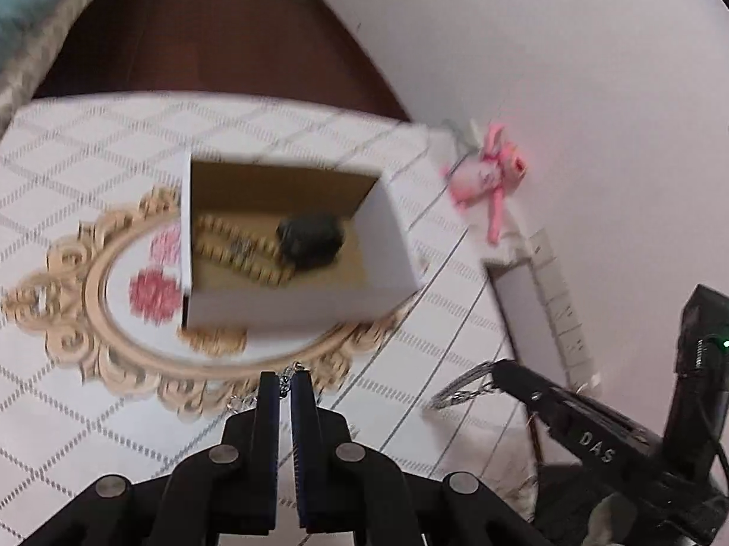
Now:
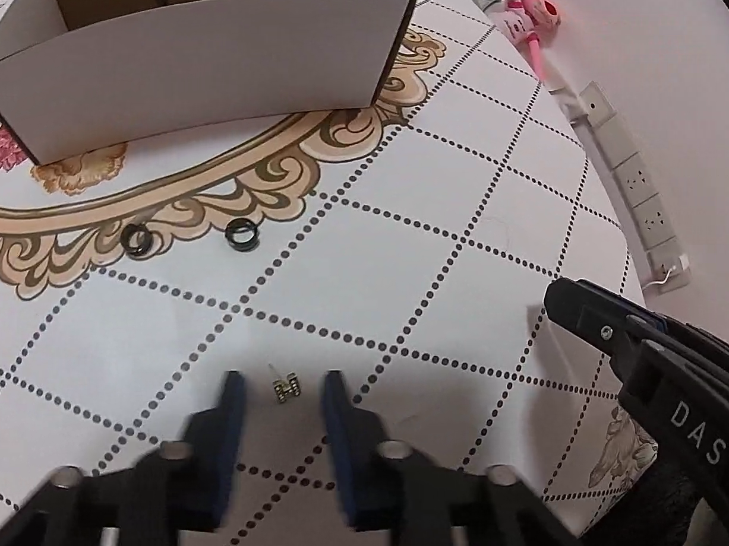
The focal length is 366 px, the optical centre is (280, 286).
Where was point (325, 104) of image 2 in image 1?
[355, 320]
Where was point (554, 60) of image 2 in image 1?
[512, 208]
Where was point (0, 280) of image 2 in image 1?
[162, 404]
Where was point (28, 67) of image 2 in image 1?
[224, 297]
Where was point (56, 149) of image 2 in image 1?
[202, 325]
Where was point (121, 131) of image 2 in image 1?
[246, 324]
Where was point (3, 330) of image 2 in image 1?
[167, 435]
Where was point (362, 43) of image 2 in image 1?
[388, 301]
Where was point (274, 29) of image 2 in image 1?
[351, 298]
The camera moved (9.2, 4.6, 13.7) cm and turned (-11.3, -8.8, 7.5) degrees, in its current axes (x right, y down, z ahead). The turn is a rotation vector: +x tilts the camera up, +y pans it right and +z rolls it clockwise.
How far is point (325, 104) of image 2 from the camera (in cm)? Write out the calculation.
Match in image 1: (355, 320)
Lens distortion: too large to triangulate
Estimated depth ~ 16.3 cm
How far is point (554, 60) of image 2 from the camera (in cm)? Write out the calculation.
Match in image 1: (512, 208)
Lens distortion: too large to triangulate
Estimated depth ~ 49.7 cm
